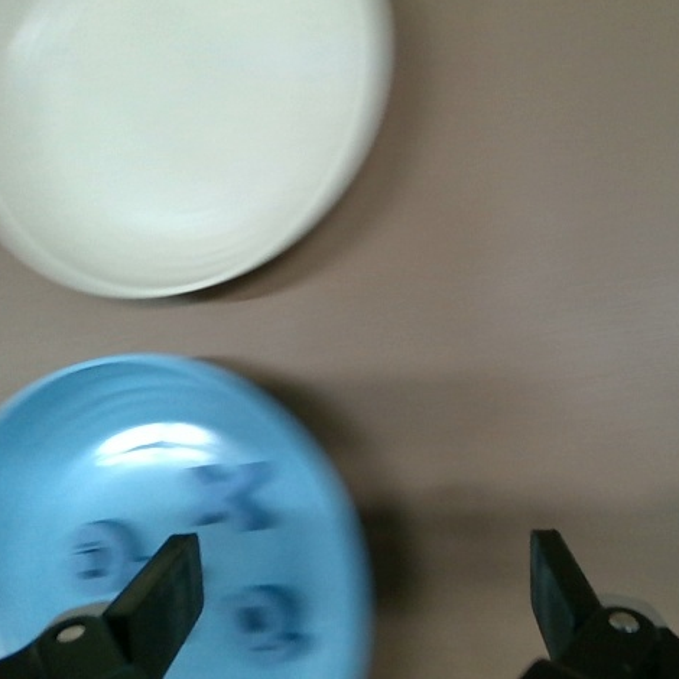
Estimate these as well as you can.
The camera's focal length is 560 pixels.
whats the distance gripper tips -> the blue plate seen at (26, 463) 17.8 cm
